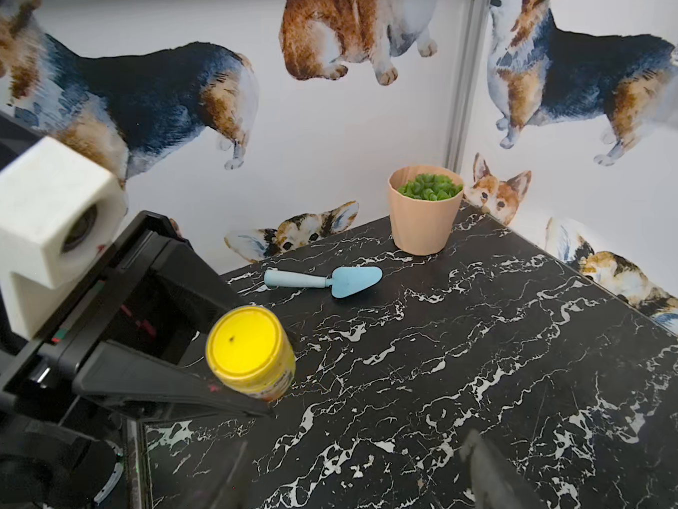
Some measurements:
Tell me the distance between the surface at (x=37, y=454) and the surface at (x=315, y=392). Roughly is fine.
They're about 0.26 m apart.
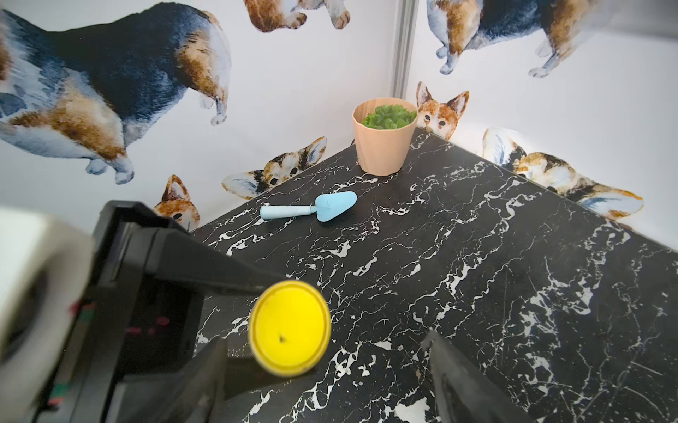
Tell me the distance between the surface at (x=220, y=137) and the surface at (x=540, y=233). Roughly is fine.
They're about 0.62 m apart.
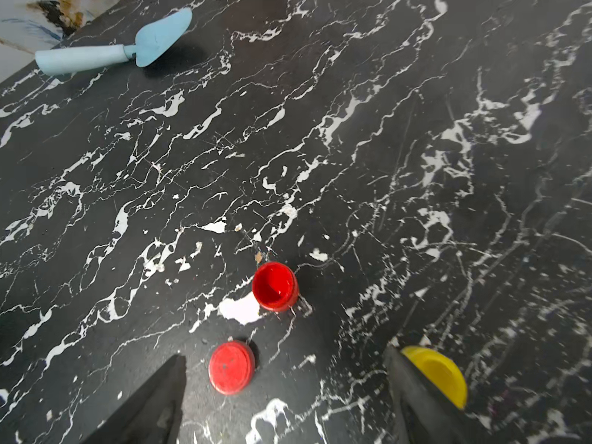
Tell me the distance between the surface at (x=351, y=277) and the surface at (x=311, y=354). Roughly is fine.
They're about 0.06 m apart.
